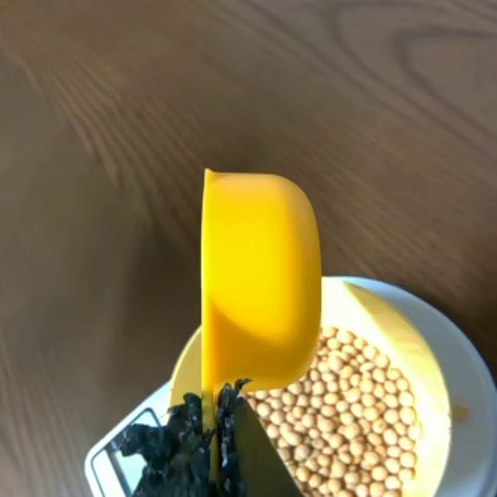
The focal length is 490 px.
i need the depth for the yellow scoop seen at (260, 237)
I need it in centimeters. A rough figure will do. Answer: Looks like 12 cm.
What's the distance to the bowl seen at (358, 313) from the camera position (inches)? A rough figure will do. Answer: The bowl seen at (358, 313) sits about 9 in away.
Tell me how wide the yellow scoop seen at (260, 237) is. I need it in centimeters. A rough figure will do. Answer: Somewhere near 3 cm.
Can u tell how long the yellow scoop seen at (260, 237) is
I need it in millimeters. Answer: Around 54 mm long.
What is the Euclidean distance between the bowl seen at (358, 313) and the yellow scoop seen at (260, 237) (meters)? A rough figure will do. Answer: Just about 0.13 m.
